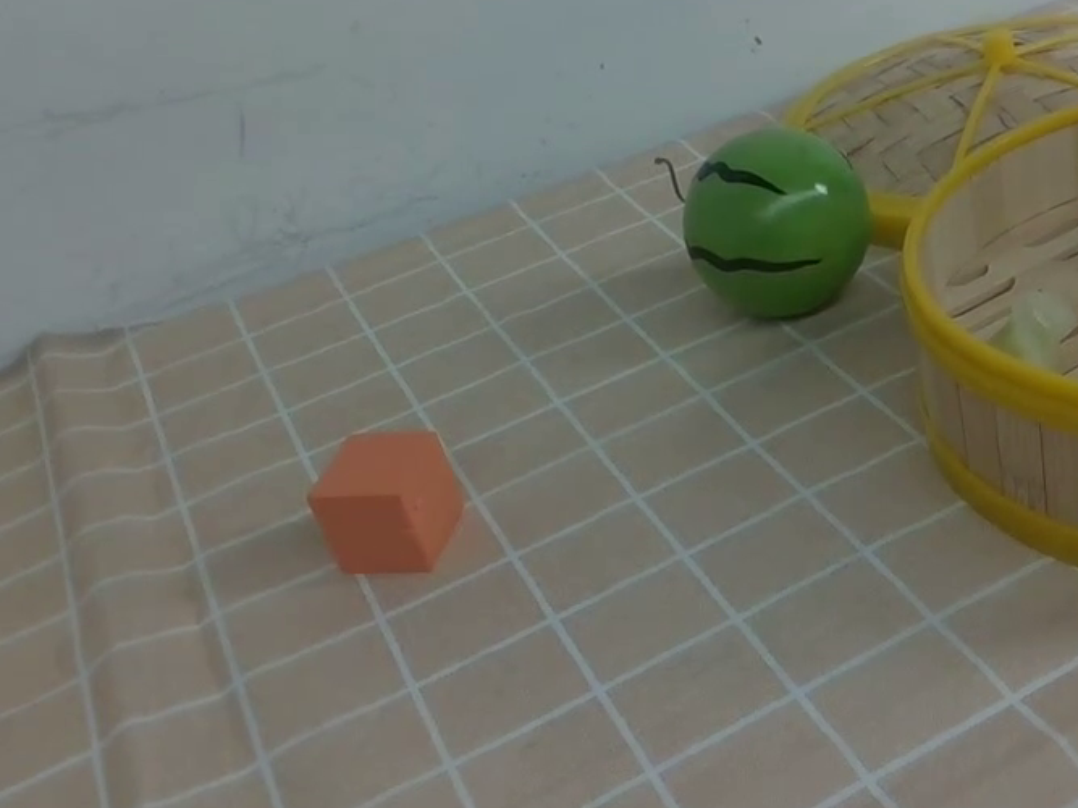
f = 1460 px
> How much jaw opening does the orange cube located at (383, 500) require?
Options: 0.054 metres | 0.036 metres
0.054 metres
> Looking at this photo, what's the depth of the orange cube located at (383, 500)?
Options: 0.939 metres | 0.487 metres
0.487 metres
